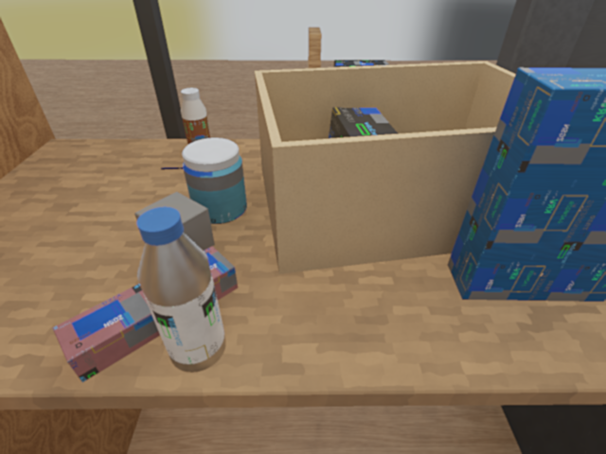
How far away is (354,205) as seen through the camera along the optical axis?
394mm

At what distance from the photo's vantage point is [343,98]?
1.886 ft

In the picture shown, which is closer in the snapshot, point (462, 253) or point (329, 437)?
point (462, 253)

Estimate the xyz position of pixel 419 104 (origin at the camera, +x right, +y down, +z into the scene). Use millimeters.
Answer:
(198, -207, 604)

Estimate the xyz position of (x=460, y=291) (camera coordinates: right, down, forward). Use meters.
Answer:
(0.183, 0.075, 0.414)

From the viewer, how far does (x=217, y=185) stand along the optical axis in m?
0.472

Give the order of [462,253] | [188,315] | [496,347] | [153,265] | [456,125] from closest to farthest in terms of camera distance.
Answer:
[153,265] < [188,315] < [496,347] < [462,253] < [456,125]

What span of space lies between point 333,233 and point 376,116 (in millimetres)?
231

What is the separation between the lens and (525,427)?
1049mm

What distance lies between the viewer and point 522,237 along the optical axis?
35.1 centimetres

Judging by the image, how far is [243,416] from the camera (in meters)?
1.144

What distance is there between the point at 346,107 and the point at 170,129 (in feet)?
6.193

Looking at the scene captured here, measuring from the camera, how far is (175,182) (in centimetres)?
60.9

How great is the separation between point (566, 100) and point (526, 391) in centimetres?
25.3

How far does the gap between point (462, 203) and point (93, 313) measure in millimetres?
414

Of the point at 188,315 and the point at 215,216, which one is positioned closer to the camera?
the point at 188,315

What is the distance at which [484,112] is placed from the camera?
1.938 feet

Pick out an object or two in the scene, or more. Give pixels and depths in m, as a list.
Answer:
- bottle [180,291]: 0.272 m
- box [540,195]: 0.320 m
- jar [216,178]: 0.465 m
